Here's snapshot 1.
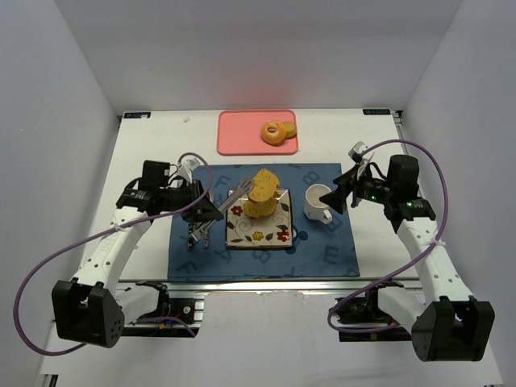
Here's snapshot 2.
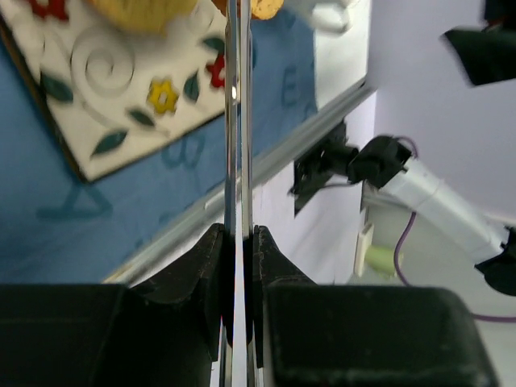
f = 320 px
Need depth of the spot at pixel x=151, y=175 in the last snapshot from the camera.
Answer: roughly 31.5 centimeters
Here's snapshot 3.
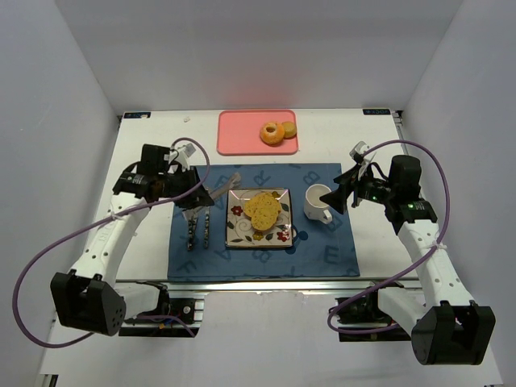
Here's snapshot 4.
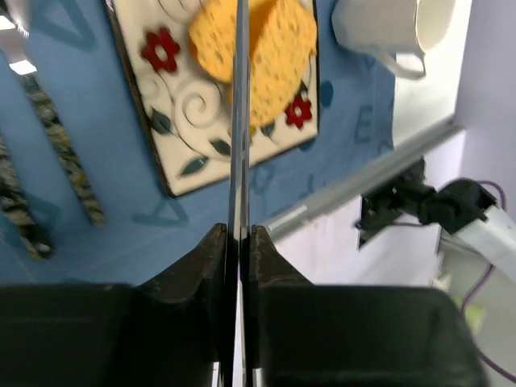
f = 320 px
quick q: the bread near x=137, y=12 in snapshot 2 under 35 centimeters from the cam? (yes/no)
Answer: yes
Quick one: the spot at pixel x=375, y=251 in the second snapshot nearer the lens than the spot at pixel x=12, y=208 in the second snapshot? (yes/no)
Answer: no
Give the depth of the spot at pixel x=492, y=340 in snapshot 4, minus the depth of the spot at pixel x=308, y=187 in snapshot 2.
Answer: 29.0 centimeters
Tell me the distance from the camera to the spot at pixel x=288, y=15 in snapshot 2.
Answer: roughly 42.2 centimeters
